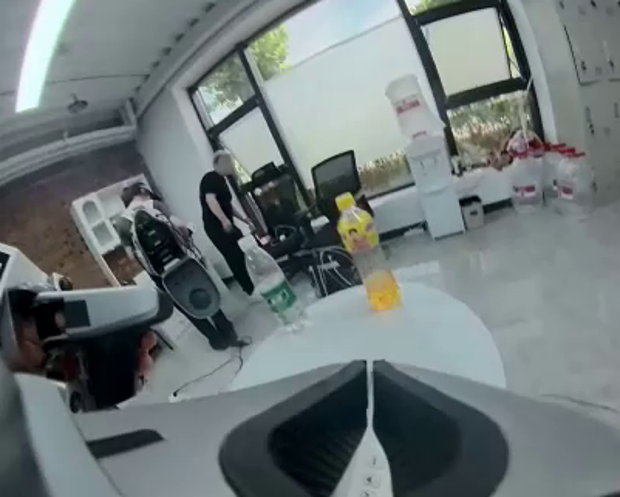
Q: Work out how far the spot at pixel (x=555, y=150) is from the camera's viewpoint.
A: 114.2 cm
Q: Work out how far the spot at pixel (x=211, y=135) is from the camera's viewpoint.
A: 308.3 cm
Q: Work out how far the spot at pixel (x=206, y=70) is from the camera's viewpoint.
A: 262.4 cm
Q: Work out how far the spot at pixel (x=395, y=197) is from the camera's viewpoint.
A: 219.5 cm
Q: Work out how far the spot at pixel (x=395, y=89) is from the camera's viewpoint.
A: 155.6 cm
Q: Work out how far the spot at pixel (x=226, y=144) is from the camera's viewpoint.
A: 311.0 cm
